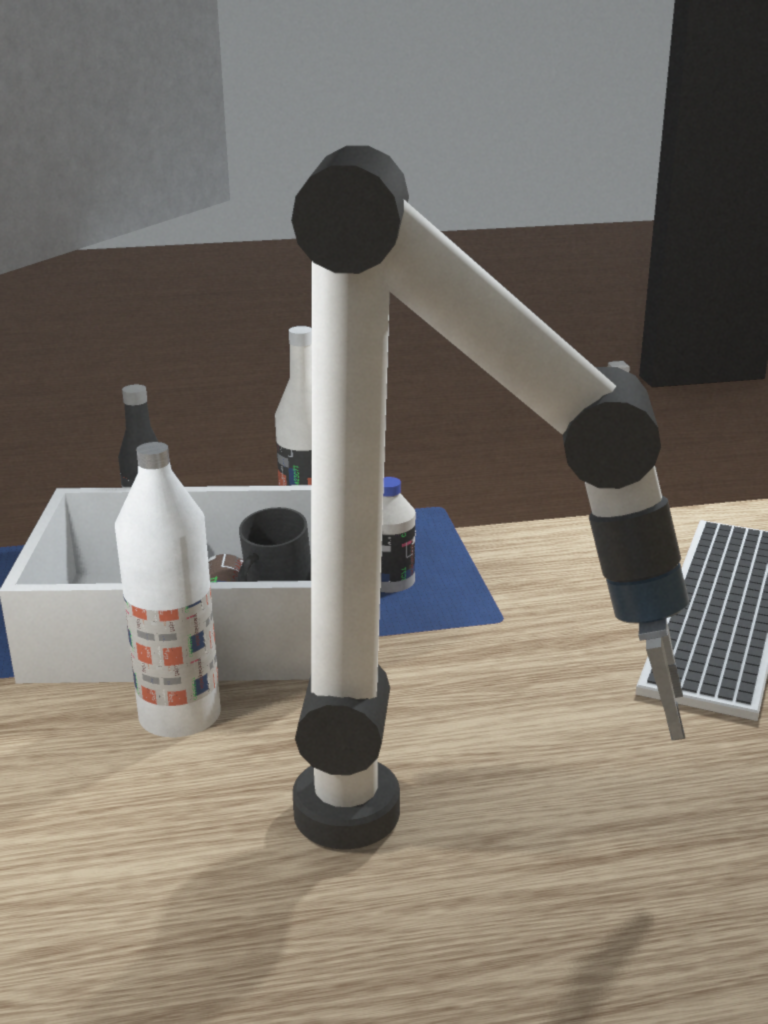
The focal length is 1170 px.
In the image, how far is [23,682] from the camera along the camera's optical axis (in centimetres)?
131.9

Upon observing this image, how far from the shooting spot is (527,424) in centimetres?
359.3

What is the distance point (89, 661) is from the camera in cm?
130.7

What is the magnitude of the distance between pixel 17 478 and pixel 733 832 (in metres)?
2.59

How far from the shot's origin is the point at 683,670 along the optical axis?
1302mm

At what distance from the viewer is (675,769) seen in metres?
1.18

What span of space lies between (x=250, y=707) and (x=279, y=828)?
7.79 inches

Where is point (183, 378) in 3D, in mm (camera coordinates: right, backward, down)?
(-683, -3986, -455)

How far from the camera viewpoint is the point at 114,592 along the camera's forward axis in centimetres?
126.8

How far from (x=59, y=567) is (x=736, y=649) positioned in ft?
2.69

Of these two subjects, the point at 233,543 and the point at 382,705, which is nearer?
the point at 382,705

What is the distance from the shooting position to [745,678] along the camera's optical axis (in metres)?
1.29

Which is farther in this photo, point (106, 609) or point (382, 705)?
point (106, 609)

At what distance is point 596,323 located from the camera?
14.787 ft

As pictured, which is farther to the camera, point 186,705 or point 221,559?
point 221,559

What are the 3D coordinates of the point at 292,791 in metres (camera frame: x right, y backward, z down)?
(-0.086, -1.103, 0.263)

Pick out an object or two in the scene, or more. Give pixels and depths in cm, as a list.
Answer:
- mug (279,556): 134.4 cm
- bottle (397,539): 146.2 cm

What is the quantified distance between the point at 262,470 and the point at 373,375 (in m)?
2.43
